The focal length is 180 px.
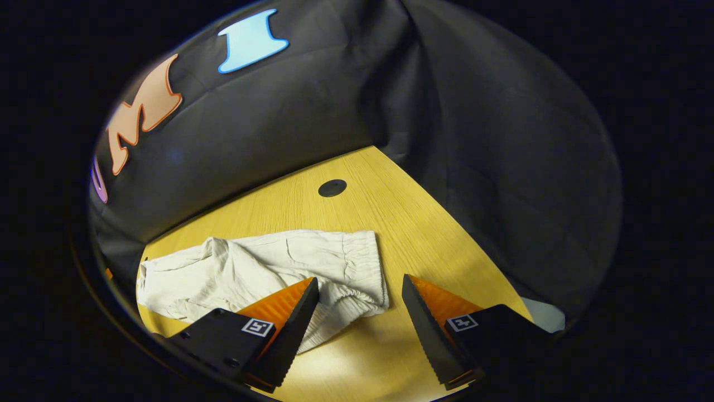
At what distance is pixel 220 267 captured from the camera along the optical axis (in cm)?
18.9

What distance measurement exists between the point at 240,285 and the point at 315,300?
0.413ft

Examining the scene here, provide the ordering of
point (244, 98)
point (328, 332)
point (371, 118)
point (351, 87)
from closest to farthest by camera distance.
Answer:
point (328, 332)
point (244, 98)
point (351, 87)
point (371, 118)

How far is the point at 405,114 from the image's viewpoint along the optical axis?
39.6cm

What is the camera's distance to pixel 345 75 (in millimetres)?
294

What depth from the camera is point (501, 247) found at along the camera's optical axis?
386 mm

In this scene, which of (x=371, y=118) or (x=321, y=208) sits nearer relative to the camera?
(x=321, y=208)

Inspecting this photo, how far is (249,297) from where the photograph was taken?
15.8 cm

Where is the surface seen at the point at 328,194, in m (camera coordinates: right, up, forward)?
(-0.056, 0.025, 0.339)

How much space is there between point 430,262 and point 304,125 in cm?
38.0

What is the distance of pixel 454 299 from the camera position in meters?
0.09

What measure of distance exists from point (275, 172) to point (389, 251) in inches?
13.64

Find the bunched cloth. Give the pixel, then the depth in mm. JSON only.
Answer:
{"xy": [217, 262], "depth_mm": 193}

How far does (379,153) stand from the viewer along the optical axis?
0.41m

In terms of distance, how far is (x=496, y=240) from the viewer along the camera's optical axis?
15.92 inches

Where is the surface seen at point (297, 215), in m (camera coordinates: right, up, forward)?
(-0.108, -0.021, 0.310)

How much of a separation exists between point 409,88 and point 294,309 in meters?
0.52

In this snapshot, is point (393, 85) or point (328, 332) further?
point (393, 85)
